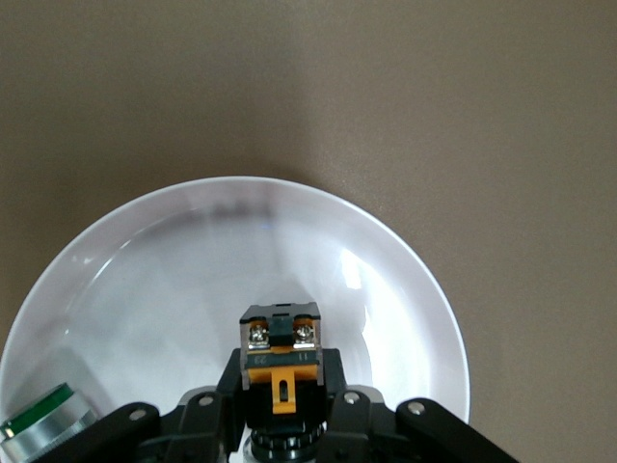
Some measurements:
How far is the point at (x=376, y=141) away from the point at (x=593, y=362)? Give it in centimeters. ~15.0 centimeters
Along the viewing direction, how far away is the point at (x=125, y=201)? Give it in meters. ~0.157 meters
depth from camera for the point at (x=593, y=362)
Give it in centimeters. ~17.9 centimeters
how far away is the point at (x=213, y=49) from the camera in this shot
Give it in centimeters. ~15.5 centimeters
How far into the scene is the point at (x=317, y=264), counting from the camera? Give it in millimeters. ~161 millimeters
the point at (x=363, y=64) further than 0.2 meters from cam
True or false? False
